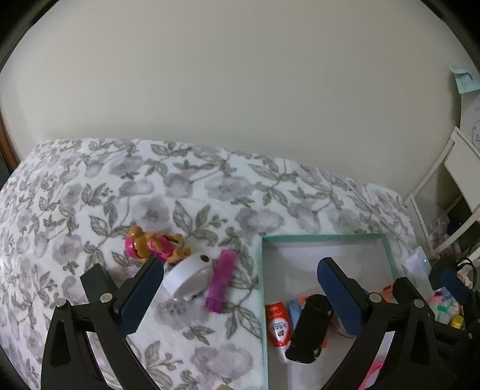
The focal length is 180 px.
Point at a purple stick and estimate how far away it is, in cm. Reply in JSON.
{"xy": [220, 282], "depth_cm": 20.1}
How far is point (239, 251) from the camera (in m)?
0.236
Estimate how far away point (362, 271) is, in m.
0.228
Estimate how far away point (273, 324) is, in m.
0.165
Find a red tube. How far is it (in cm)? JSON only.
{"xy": [279, 325], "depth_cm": 16.2}
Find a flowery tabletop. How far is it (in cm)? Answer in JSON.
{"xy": [185, 191], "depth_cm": 28.7}
